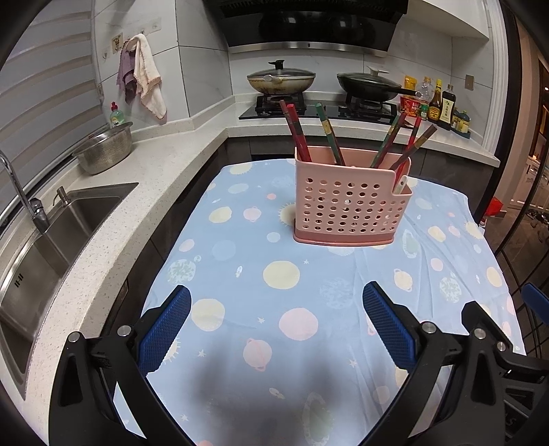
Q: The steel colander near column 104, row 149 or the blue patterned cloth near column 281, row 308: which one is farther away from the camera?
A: The steel colander lies farther out.
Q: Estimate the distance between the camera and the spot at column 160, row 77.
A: I'd estimate 57.1 centimeters.
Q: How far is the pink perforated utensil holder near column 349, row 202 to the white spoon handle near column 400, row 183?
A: About 10.9 centimeters.
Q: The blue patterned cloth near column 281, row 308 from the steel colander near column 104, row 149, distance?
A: Best guess: 72.6 centimeters.
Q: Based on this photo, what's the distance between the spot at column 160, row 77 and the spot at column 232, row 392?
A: 92.2 centimeters or so.
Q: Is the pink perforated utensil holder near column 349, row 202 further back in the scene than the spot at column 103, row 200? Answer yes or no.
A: no
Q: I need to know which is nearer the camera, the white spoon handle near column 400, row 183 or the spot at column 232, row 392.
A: The spot at column 232, row 392 sits closer.
